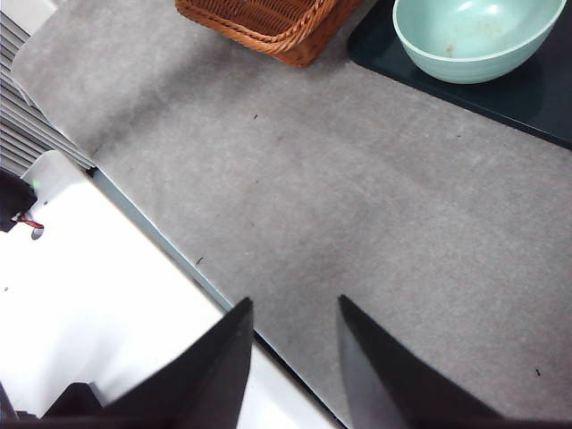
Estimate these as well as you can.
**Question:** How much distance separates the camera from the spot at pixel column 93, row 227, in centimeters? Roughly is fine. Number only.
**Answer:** 44

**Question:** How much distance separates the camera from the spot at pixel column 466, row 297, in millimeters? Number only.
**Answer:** 280

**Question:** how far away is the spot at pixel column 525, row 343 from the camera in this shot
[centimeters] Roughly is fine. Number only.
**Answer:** 26

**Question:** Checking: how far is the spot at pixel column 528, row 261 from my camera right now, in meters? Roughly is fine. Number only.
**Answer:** 0.27

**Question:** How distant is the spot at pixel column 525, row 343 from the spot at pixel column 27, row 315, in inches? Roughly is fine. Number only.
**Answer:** 18

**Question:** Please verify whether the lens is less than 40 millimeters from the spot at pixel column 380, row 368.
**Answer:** nope

